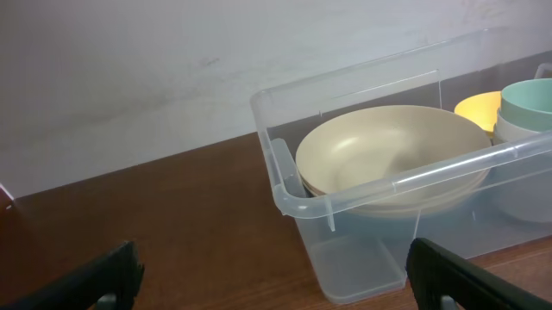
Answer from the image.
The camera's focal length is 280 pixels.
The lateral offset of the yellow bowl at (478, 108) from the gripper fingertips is 26.8 cm right.
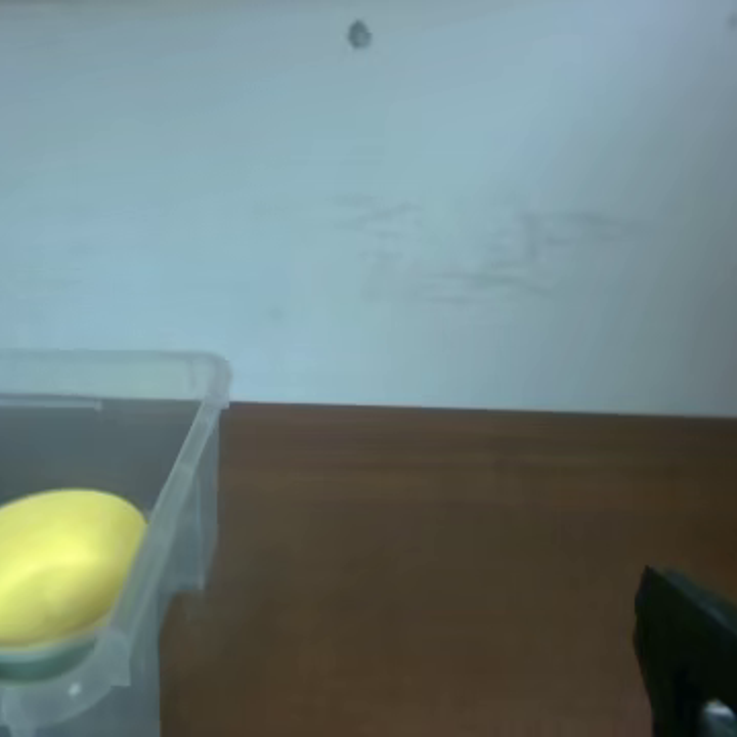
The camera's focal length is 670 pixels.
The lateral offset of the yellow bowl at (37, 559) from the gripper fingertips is 15.9 cm left.
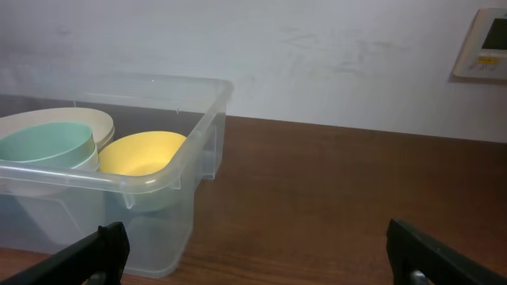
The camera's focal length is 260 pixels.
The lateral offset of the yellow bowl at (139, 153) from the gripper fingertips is 16.7 cm left.
